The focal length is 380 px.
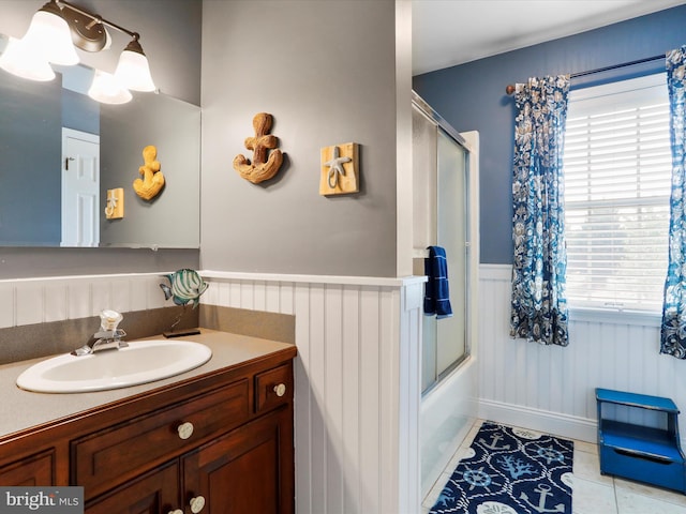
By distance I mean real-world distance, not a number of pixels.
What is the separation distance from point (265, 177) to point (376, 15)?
689 mm

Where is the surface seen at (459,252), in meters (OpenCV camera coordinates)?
(0.74, -0.03, 2.45)

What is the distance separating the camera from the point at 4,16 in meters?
1.22

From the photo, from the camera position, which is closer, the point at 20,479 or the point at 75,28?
the point at 20,479

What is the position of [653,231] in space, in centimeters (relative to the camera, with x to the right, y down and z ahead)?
(177, -14, 218)

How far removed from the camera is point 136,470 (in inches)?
37.3

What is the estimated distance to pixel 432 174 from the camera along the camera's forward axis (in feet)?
6.64

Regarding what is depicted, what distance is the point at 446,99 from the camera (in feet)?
9.32

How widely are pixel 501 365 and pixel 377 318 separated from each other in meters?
1.73

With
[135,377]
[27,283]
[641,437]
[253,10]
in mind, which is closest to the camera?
[135,377]

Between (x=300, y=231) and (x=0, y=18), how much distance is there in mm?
1161

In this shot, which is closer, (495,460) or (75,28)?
(75,28)

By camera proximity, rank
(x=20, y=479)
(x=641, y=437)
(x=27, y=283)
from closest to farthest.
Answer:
(x=20, y=479) < (x=27, y=283) < (x=641, y=437)

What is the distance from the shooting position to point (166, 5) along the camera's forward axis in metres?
1.64

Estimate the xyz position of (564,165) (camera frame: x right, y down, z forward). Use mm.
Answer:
(1392, -576, 2412)

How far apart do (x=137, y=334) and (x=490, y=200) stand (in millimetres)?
2249

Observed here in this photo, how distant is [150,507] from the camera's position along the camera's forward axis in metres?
0.99

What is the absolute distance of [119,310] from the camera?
58.4 inches

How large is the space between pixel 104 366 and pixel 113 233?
1.67 ft

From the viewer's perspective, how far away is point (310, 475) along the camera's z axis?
1440mm

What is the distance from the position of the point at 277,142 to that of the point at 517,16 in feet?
5.80

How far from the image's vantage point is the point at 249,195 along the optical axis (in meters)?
1.60

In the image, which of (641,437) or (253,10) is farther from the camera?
(641,437)
